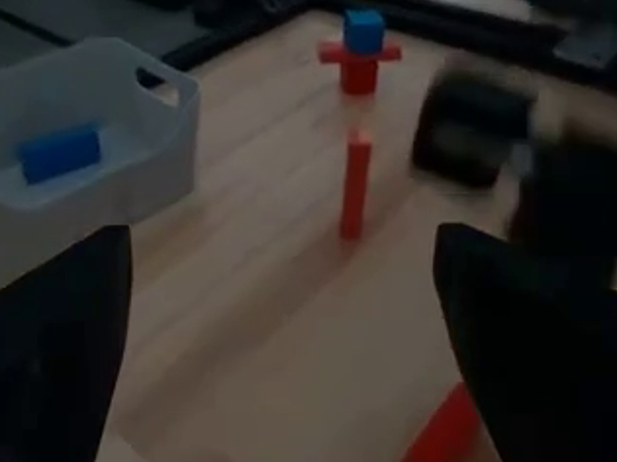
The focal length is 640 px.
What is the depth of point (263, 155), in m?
0.527
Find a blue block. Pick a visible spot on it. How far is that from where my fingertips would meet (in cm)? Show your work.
Where the fingertips would meet: pixel (288, 256), depth ~ 11.0 cm
Blue block: pixel (61, 151), depth ~ 49.6 cm
Ahead = object depth - fingertip depth = 49.6 - 11.0 = 38.6 cm
Right of the fingertips ~ -14.2 cm
Down from the fingertips ~ -1.4 cm
Total distance = sqrt(ahead**2 + right**2 + down**2) = sqrt(38.6**2 + (-14.2)**2 + (-1.4)**2) = 41.2 cm
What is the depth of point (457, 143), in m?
0.242
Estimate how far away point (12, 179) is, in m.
0.500
